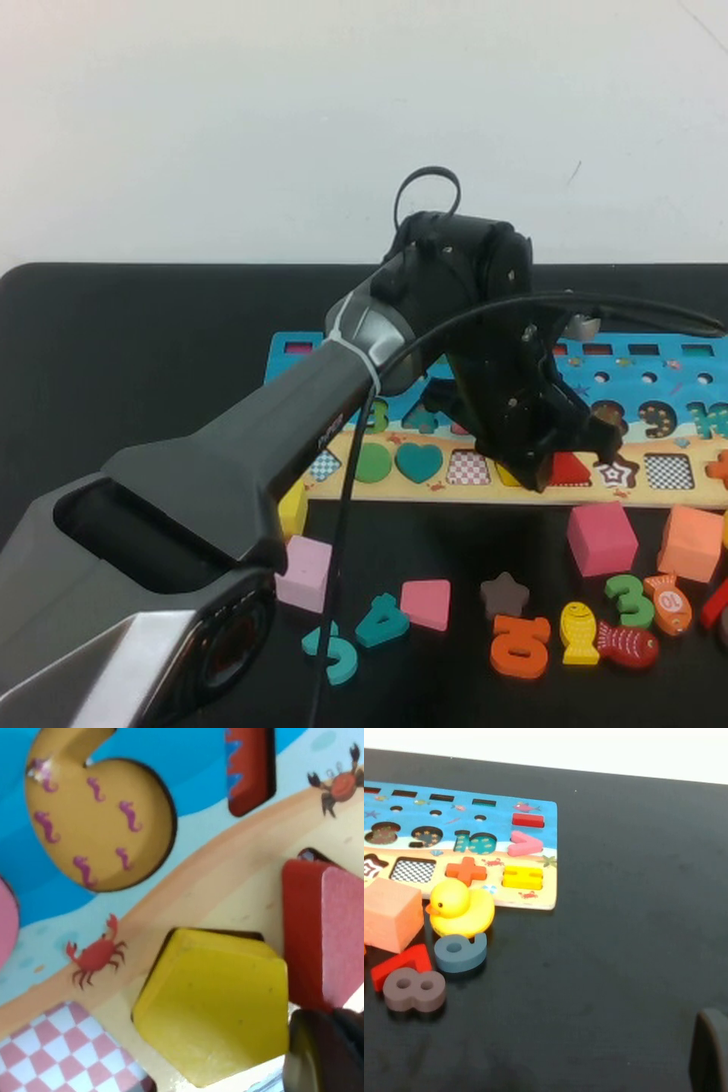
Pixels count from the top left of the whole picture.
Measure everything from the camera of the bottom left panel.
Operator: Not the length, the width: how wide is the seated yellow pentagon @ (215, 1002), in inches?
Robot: 1.3 in wide.
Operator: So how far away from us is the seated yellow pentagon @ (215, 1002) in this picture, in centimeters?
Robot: I'd say 11.0 cm.
